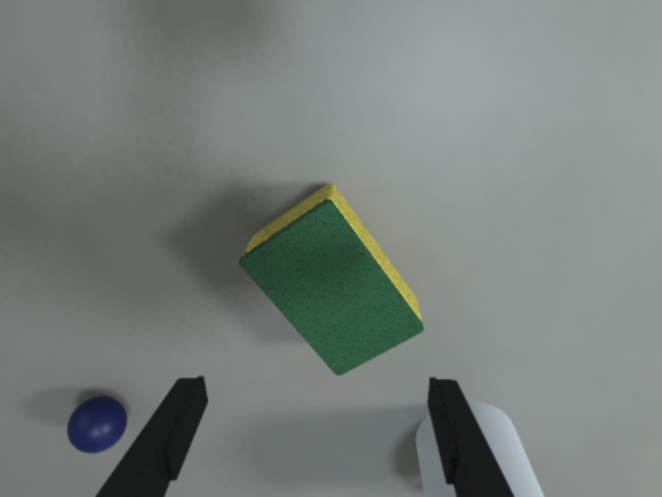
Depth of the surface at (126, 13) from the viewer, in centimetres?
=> 22.8 cm.
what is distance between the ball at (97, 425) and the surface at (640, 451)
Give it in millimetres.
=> 408 mm.
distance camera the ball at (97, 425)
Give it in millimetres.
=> 308 mm.
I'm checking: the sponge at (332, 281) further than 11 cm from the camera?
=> Yes.
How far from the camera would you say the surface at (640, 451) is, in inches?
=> 13.2 in.
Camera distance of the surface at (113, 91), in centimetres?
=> 24.5 cm.
